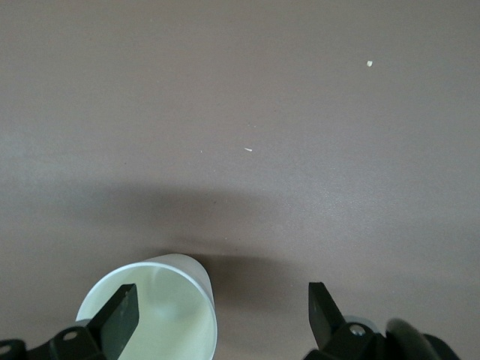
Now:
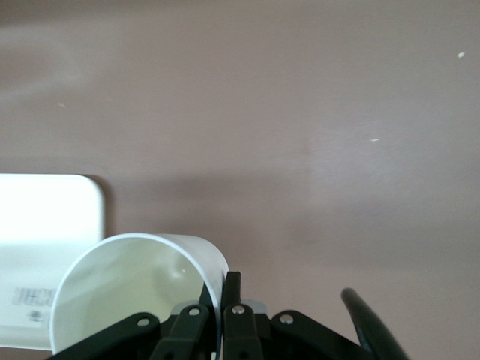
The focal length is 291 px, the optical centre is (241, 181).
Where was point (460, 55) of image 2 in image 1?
[369, 64]
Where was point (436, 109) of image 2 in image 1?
[330, 125]
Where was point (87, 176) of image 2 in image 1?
out of view
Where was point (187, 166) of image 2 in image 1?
out of view
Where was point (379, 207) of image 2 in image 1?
[238, 241]
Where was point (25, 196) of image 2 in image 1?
out of view
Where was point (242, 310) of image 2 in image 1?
on the gripper
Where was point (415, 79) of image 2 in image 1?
[311, 82]
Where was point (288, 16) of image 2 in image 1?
out of view
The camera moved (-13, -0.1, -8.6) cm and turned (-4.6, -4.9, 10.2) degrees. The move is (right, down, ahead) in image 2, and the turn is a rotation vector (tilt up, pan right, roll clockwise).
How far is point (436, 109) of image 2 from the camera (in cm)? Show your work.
Match in image 1: (330, 125)
Lens distortion: small
Corrected for the turn = (330, 125) rotated by (4.6, 4.9, -10.2) degrees = (346, 80)
Parallax in x = 346 - 436 = -90 px
Pixels from centre = 346 - 241 = 105 px
Depth = (focal length * move right - pixels from centre * move ahead) / parallax = (291 * (-13) - 105 * (-8.6)) / (-90) = (-3783 - (-903)) / (-90) = -2880 / (-90) = 32.0 cm
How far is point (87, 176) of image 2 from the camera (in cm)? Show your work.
Match in image 1: out of view, so can't triangulate
Depth by eye ~ 36.0 cm
